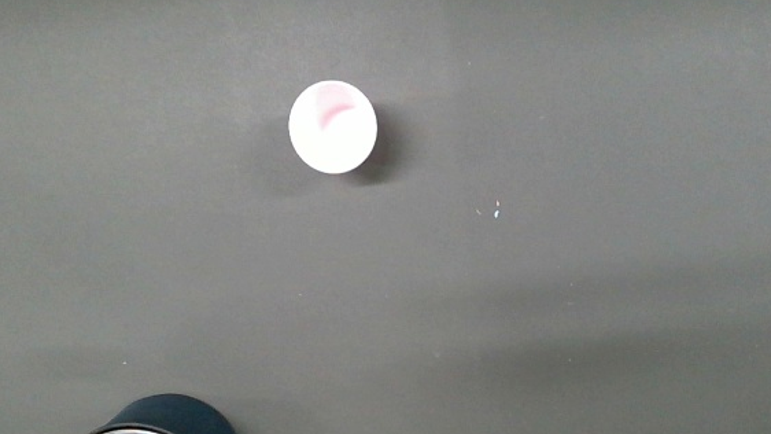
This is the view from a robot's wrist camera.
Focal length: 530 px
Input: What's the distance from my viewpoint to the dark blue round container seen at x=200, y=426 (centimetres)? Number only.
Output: 58.3
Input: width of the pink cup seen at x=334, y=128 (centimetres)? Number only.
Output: 8.3
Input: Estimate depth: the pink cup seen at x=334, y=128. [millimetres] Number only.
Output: 492
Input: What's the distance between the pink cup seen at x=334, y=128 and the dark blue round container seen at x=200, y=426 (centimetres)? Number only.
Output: 35.1
